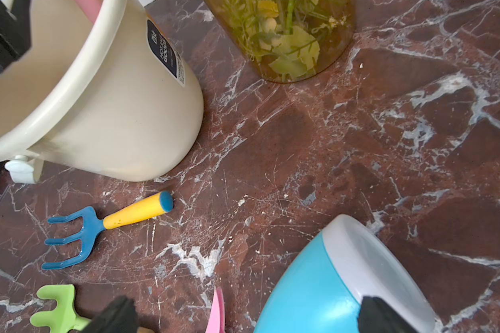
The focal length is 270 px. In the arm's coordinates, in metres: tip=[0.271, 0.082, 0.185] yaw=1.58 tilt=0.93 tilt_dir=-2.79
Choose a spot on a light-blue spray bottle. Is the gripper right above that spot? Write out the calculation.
Light-blue spray bottle: pixel (303, 318)
Spot straight below the gripper: (309, 292)
Gap right in the picture ~ -0.006 m
Gap up in the picture ~ -0.015 m
Picture right, in the arm's axes = (cos(yaw), sin(yaw)) = (cos(1.58), sin(1.58)) = (-0.009, 1.000)
Picture up, in the arm's axes = (-sin(yaw), cos(yaw)) = (-1.000, -0.009)
Move = gap right * picture right + gap up * picture up = -0.006 * (-0.009, 1.000) + (-0.015) * (-1.000, -0.009) = (0.015, -0.006) m
New position = tip + move = (0.271, 0.082) + (0.015, -0.006) = (0.286, 0.076) m
Distance to move = sqrt(0.015**2 + (-0.006)**2) = 0.016 m
Lined up (within 0.02 m)? 0.016 < 0.02, so yes
